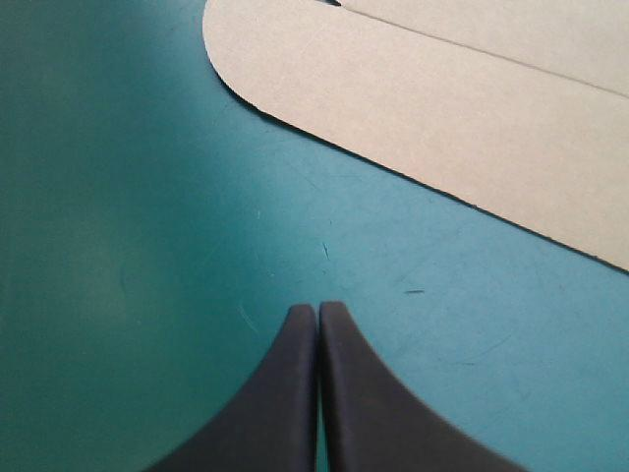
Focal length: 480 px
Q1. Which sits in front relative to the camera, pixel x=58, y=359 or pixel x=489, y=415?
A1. Pixel x=489, y=415

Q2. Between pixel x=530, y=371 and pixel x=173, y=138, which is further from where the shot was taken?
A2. Pixel x=173, y=138

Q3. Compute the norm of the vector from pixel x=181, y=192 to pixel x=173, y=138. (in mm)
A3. 42 millimetres

